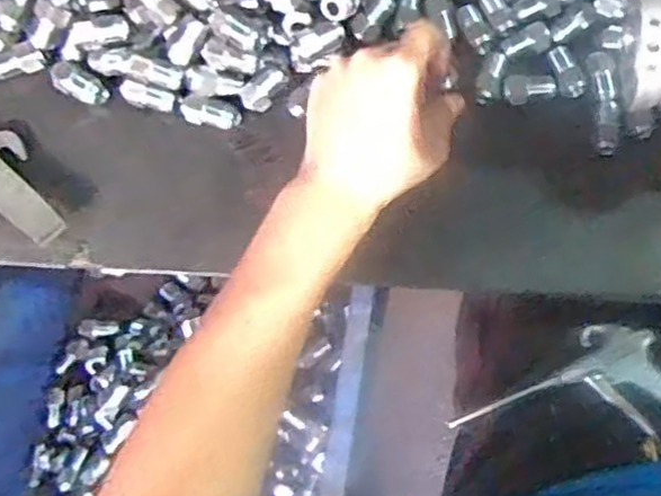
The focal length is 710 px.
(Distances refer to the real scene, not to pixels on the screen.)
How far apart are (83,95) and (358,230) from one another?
0.229 m

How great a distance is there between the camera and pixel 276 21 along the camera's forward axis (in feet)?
1.561

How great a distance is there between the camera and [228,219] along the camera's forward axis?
1.618ft

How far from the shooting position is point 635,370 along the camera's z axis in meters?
0.519

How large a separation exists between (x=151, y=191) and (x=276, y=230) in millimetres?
152

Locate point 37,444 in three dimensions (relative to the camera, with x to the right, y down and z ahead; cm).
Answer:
(-24.1, 16.8, 70.5)

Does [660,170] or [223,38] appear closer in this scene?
[660,170]

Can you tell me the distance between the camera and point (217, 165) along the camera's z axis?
49.8cm

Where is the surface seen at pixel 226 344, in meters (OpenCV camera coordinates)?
(-0.044, 0.044, 0.357)

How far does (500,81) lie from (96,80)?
26.6cm

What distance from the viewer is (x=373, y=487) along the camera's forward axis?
986 millimetres

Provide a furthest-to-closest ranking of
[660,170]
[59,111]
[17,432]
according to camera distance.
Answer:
[17,432] > [59,111] > [660,170]

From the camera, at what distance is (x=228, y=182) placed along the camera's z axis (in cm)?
49.6

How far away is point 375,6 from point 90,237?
0.774 ft

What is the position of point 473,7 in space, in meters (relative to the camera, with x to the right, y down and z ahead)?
(0.097, -0.164, 0.468)

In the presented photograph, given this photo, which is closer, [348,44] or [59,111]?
[348,44]

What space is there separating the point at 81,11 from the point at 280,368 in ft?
0.913

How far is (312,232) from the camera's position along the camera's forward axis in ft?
1.266

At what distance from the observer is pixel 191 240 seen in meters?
0.494

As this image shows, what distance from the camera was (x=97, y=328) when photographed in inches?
28.48

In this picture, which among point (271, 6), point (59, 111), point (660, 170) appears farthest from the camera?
point (59, 111)

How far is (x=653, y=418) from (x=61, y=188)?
0.443 metres

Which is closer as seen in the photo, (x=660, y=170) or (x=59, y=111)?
(x=660, y=170)
